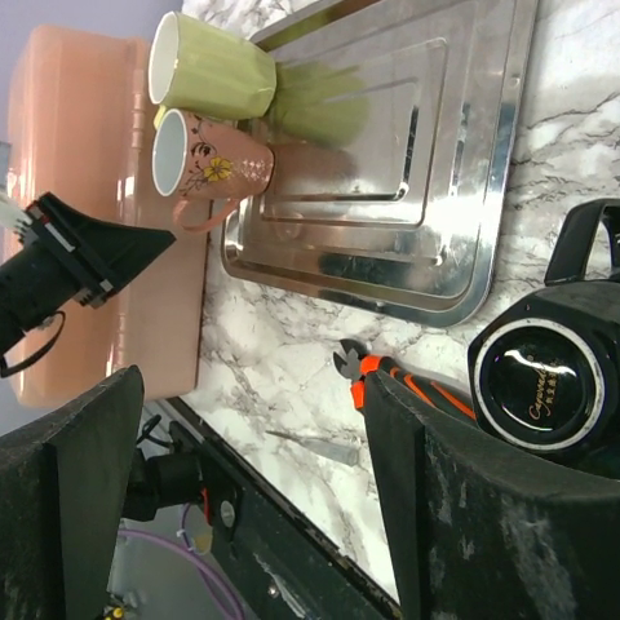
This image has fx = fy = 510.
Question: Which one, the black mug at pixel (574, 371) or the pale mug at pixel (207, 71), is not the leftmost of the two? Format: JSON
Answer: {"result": "the black mug"}

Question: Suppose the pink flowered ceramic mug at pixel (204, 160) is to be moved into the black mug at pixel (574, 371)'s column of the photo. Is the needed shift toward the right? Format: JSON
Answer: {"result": "yes"}

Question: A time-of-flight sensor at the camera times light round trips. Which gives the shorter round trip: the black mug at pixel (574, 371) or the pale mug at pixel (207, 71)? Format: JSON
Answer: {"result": "the black mug"}

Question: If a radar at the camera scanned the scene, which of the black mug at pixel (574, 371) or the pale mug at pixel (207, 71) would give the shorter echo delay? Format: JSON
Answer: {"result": "the black mug"}

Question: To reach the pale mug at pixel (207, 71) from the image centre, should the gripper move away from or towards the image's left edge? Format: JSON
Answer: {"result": "towards"}

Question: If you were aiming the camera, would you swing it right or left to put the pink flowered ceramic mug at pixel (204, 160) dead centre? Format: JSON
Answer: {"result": "left"}

